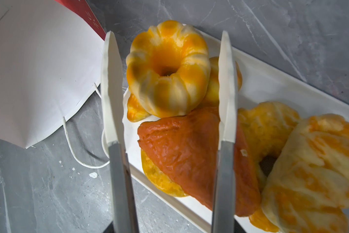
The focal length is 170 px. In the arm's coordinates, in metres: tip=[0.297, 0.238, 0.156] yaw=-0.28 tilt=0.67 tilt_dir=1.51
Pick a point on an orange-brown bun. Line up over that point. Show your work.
Orange-brown bun: at (187, 152)
Where the gripper would land: (186, 193)
Offset right in the picture ≈ 0.006 m
Offset up in the picture ≈ 0.041 m
Picture right, in the arm's axes = (cos(yaw), sin(yaw)) = (cos(-0.28), sin(-0.28)) = (0.961, -0.276)
Picture up, in the arm's axes = (-sin(yaw), cos(yaw)) = (0.276, 0.961)
Move = offset right · picture right + offset up · picture up = 0.006 · (0.961, -0.276) + 0.041 · (0.276, 0.961) = (0.017, 0.038) m
Target = tip + move = (0.297, 0.238) + (0.017, 0.038) = (0.314, 0.276) m
Distance to move = √(0.017² + 0.038²) = 0.042 m
Lined up before moving (within 0.02 m)? 0.042 ≥ 0.02, so no
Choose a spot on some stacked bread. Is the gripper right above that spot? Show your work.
Stacked bread: at (168, 70)
Where the gripper would land: (186, 193)
Offset right in the picture ≈ -0.012 m
Offset up in the picture ≈ 0.124 m
Picture right, in the arm's axes = (cos(yaw), sin(yaw)) = (cos(-0.28), sin(-0.28)) = (0.961, -0.276)
Picture up, in the arm's axes = (-sin(yaw), cos(yaw)) = (0.276, 0.961)
Move = offset right · picture right + offset up · picture up = -0.012 · (0.961, -0.276) + 0.124 · (0.276, 0.961) = (0.023, 0.122) m
Target = tip + move = (0.297, 0.238) + (0.023, 0.122) = (0.320, 0.360) m
Distance to move = √(0.023² + 0.122²) = 0.124 m
Lined up (within 0.02 m)? 0.124 ≥ 0.02, so no
